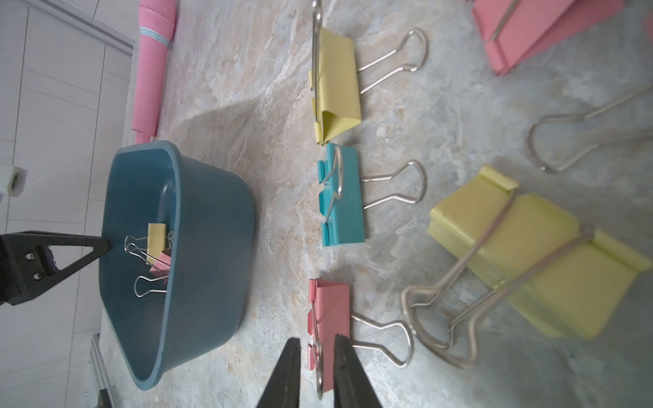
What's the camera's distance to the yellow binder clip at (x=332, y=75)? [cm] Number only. 12.5
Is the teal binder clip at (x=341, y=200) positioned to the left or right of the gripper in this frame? right
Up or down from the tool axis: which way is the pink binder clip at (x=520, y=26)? up
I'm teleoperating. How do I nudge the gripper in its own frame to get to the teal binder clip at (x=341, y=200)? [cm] right 1.2, up 4.1 and forward 4.9
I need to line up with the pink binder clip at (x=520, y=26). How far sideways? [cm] right 7.2
